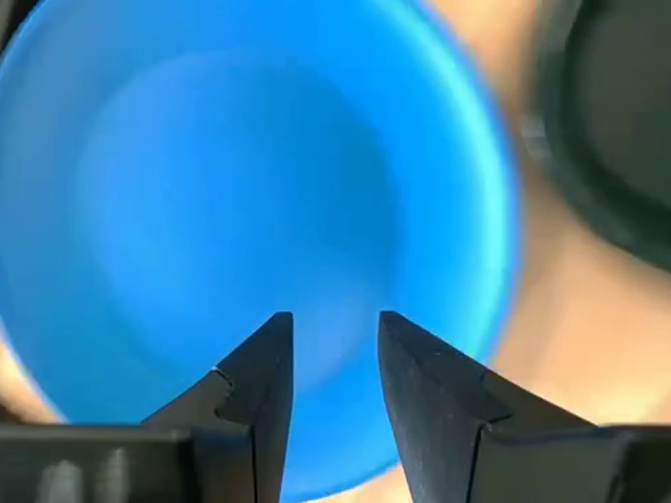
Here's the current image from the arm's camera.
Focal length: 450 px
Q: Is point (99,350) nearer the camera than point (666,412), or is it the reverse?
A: point (666,412)
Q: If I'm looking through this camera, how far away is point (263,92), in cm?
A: 19.2
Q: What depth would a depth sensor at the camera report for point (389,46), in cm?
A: 16.8
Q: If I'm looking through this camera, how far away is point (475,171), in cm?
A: 16.8
